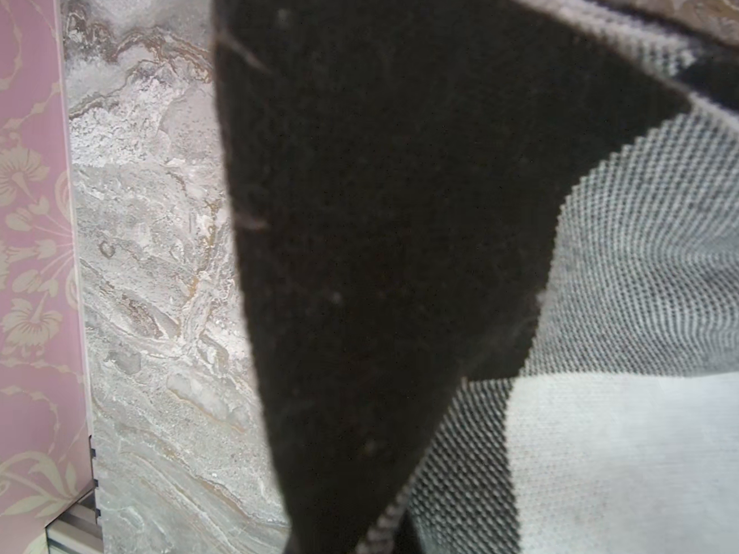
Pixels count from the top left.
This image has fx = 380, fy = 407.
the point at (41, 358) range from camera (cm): 32.5
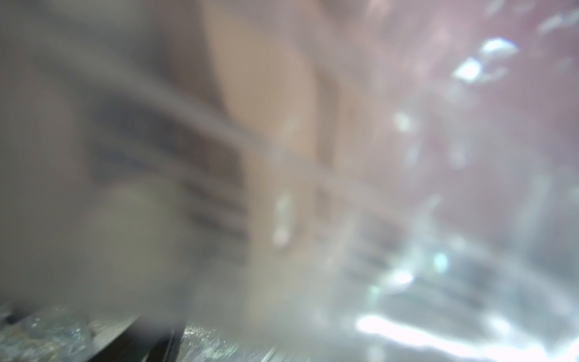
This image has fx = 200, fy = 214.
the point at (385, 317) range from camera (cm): 19.1
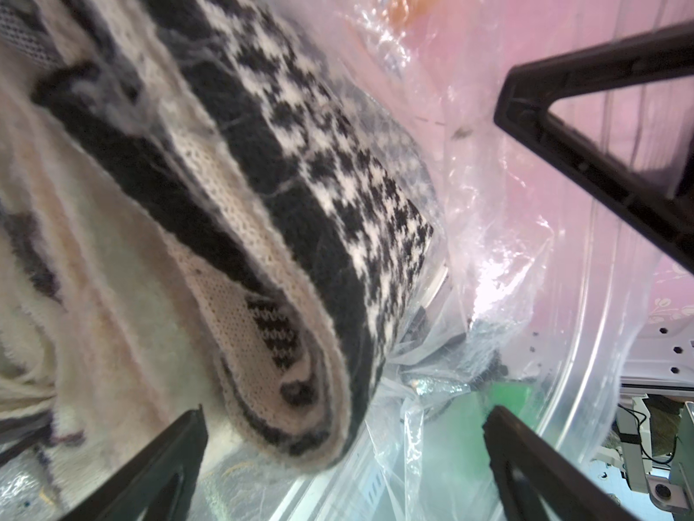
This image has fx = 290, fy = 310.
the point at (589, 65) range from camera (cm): 9.3
